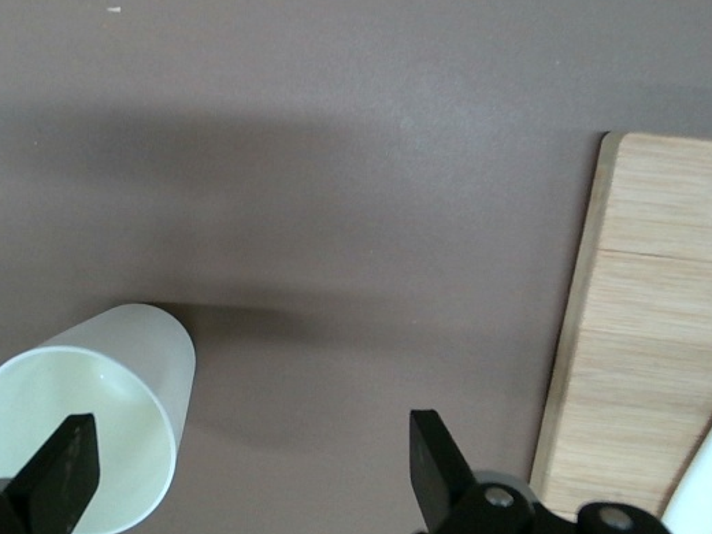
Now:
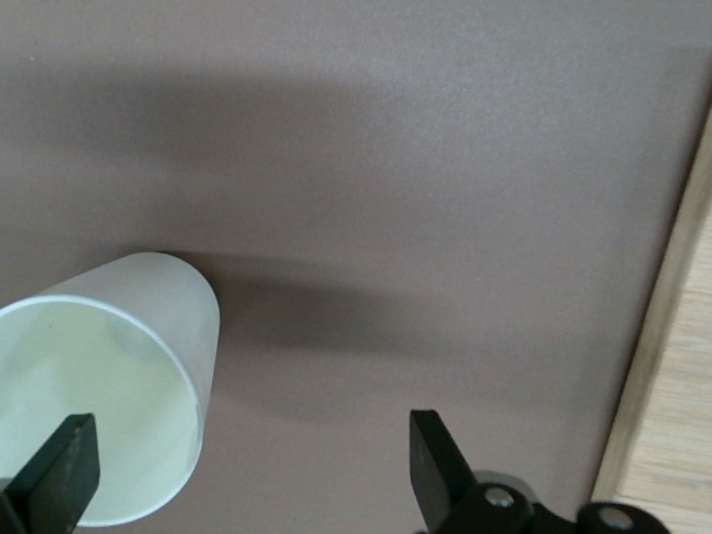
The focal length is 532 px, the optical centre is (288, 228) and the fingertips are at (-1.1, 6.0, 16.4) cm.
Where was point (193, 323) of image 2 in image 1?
[171, 366]
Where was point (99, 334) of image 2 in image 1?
[89, 378]
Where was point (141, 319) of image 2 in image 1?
[126, 364]
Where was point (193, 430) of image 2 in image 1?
[168, 457]
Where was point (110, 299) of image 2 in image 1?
[99, 347]
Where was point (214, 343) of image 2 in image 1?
[189, 384]
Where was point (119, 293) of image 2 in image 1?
[108, 342]
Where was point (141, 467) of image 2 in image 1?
[123, 489]
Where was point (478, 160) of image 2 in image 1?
[425, 196]
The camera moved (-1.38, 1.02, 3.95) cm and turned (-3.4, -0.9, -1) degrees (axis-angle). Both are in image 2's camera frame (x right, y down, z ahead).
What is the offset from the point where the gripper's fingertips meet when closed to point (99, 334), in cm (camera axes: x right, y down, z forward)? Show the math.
Same point in image 1: (89, 378)
Lens distortion: small
Without the rotation = (89, 378) rotated by (3.4, 0.9, 1) degrees = (99, 340)
Parallax in y = 340 - 334 = 6 px, too small to triangulate
Depth by eye ~ 22.8 cm
Right of the camera = (x - centre x) * depth / focal length = (99 - 288) * 22.8 / 532 = -8.1 cm
Down from the camera = (y - centre y) * depth / focal length = (334 - 228) * 22.8 / 532 = 4.5 cm
Offset = (right, down, depth) - fingertips = (-8.1, 4.5, 22.8) - (-1.1, 6.0, 16.4) = (-7.0, -1.5, 6.4) cm
Between the fingers? no
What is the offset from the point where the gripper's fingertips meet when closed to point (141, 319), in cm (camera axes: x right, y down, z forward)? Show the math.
Same point in image 1: (126, 364)
Lens distortion: small
Without the rotation = (126, 364) rotated by (3.4, 0.9, 1) degrees = (135, 328)
Parallax in y = 328 - 319 = 9 px, too small to triangulate
Depth by eye ~ 14.7 cm
Right of the camera = (x - centre x) * depth / focal length = (141 - 288) * 14.7 / 532 = -4.1 cm
Down from the camera = (y - centre y) * depth / focal length = (319 - 228) * 14.7 / 532 = 2.5 cm
Offset = (right, down, depth) - fingertips = (-4.1, 2.5, 14.7) - (-1.1, 6.0, 16.4) = (-3.0, -3.5, -1.7) cm
Between the fingers? no
